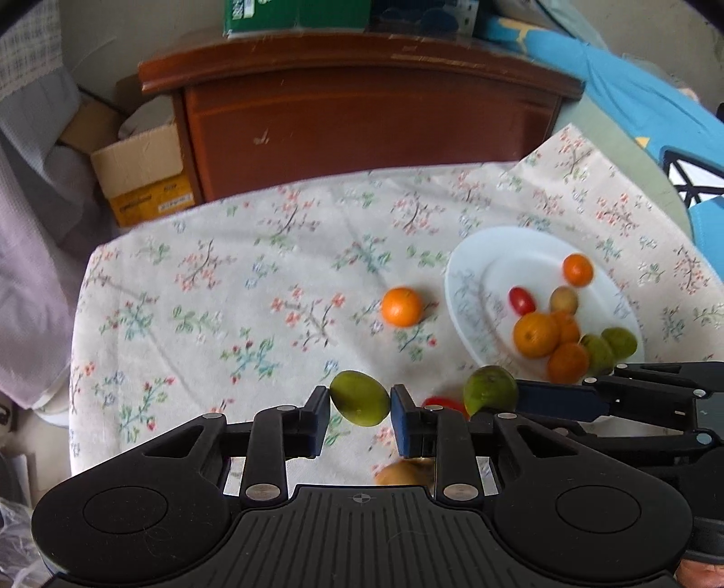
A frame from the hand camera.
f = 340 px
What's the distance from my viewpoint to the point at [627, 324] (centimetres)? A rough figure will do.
The depth is 25cm.
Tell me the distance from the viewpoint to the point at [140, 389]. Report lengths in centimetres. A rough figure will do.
The camera is 19cm from the point at [140, 389].
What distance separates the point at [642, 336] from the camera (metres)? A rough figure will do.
0.26m or so.
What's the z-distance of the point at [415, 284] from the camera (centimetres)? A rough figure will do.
27cm, roughly.
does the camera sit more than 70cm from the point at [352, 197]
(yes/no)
No.
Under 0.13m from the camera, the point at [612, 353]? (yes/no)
No.
